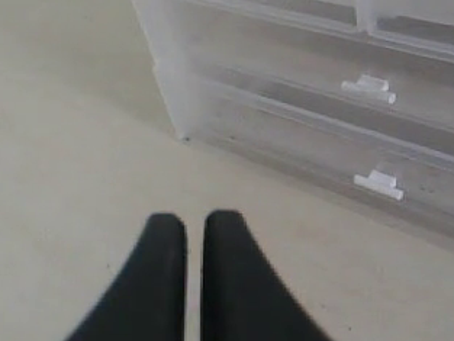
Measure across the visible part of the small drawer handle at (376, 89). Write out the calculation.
Actual size ≈ 3.0 cm
Endpoints: (345, 81), (395, 94)
Size in the image = √((395 − 345)² + (94 − 81)²) = 52 px
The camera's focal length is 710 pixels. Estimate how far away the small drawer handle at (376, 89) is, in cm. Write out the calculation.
Distance = focal length × actual size ÷ size in the image = 710 × 3.0 ÷ 52 = 41.0 cm
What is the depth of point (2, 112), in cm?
66.5
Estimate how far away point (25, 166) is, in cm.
59.5
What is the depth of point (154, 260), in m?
0.097
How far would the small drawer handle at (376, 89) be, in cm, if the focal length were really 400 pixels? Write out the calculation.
Distance = focal length × actual size ÷ size in the image = 400 × 3.0 ÷ 52 = 23.1 cm
